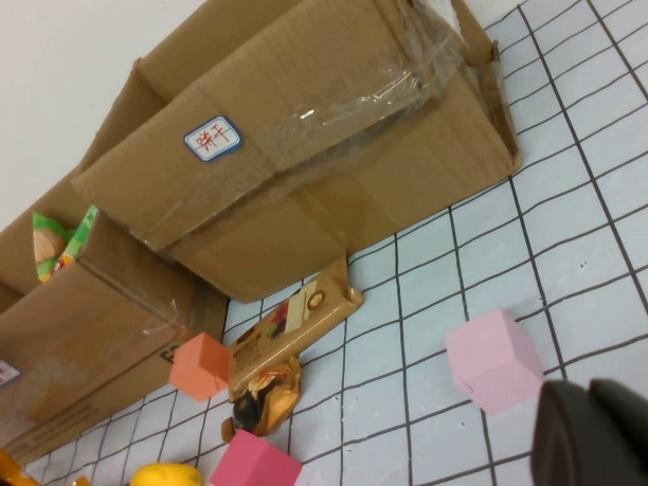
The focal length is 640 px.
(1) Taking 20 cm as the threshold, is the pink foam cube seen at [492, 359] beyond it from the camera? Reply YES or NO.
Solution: YES
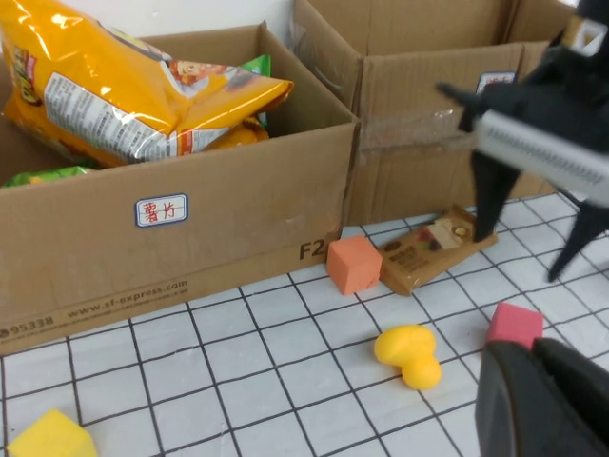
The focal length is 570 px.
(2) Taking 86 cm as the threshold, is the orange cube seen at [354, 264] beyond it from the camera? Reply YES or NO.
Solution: NO
